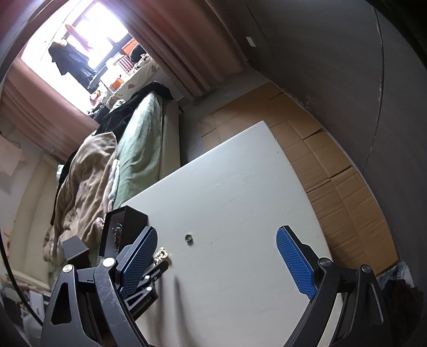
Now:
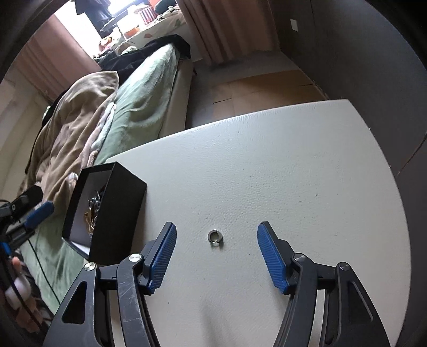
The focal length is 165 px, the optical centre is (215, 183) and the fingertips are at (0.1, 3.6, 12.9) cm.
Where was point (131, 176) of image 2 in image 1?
[137, 212]
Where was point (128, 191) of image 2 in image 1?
[136, 222]
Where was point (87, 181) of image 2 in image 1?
[111, 221]
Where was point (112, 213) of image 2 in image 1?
[129, 240]
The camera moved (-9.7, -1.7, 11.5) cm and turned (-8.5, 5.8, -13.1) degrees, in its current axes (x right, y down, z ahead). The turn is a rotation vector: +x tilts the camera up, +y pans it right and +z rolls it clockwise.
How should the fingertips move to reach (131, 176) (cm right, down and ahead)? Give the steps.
Match in image 1: (137, 212)
Lens distortion: too large to triangulate
Estimated depth ≈ 18.1 cm
Right of the camera ≈ -10.2 cm
Down from the camera ≈ -0.9 cm
Offset = (right, down, depth) − fingertips = (-10.2, -0.9, 18.1) − (0.1, 3.6, 12.9) = (-10.3, -4.5, 5.2) cm
Between the fingers? no
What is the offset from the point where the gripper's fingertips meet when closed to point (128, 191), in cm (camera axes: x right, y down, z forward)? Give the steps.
Match in image 1: (136, 222)
Lens distortion: too large to triangulate
Estimated depth ≈ 17.6 cm
Right of the camera ≈ -10.4 cm
Down from the camera ≈ 0.9 cm
Offset = (right, down, depth) − fingertips = (-10.4, 0.9, 17.6) − (0.1, 3.6, 12.9) = (-10.5, -2.7, 4.7) cm
Between the fingers? no
